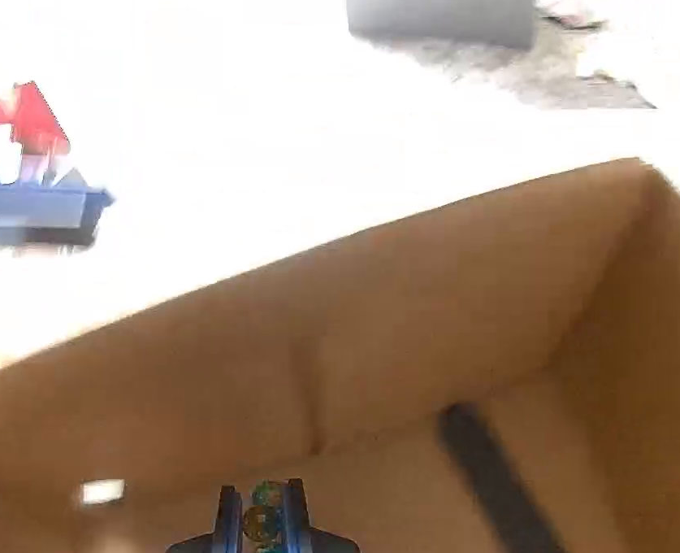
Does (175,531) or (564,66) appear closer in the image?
(175,531)

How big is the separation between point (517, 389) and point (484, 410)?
20 millimetres

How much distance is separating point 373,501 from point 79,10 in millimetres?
2449

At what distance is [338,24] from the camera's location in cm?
147.2

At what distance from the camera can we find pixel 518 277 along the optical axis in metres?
0.139

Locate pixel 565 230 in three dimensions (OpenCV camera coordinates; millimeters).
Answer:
(63, -15, 129)

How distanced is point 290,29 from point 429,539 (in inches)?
62.54

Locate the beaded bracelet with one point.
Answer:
(260, 520)

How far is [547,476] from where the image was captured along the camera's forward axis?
7.33 inches

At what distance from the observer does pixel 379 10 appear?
1.278 meters

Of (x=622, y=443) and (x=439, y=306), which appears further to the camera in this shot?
(x=622, y=443)

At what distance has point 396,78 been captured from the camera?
1.224 m

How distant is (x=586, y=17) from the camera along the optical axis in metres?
1.395

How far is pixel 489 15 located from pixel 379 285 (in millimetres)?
1412

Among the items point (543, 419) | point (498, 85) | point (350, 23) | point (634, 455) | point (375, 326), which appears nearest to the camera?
point (375, 326)

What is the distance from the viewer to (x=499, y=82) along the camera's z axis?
3.876ft

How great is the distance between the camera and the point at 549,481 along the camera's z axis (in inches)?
7.27

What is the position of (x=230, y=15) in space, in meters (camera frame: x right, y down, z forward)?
(-0.344, -0.955, 1.595)

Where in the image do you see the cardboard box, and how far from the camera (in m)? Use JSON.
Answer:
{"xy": [425, 346], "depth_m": 0.153}
